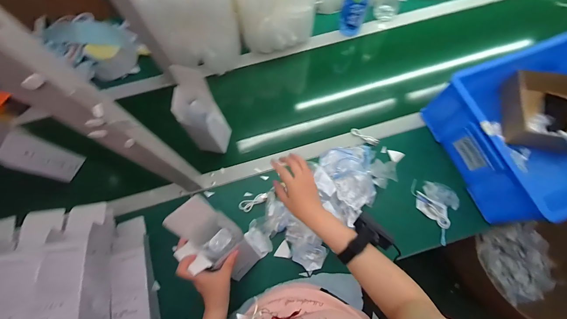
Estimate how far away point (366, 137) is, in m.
0.683
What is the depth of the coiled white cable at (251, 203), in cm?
64.6
